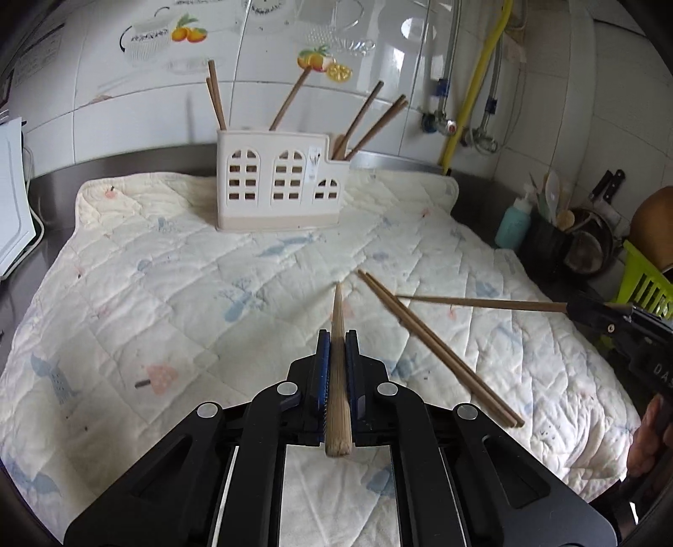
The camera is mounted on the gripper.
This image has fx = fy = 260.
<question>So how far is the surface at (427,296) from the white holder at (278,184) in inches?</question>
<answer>About 9.4 inches.</answer>
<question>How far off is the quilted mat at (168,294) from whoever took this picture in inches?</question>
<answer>About 8.7 inches.</answer>
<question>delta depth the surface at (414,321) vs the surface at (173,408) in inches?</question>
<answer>About 4.5 inches.</answer>
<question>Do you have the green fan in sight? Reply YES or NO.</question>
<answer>NO.</answer>
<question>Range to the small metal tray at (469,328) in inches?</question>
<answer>Not in this picture.</answer>
